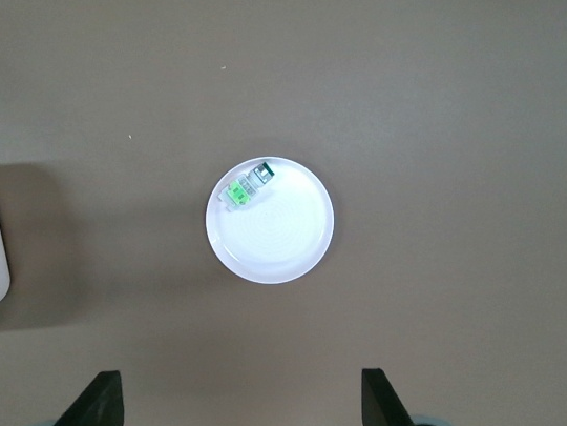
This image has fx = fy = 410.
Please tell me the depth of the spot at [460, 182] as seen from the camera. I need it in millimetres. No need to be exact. 597
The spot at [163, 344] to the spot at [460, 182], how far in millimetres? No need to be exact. 514
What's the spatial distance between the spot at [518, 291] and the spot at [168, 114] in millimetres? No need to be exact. 583
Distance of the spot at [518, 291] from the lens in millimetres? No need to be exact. 618
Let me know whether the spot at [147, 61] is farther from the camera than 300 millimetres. yes
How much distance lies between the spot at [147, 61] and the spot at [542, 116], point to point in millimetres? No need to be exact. 562
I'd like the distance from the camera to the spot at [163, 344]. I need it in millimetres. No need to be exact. 629
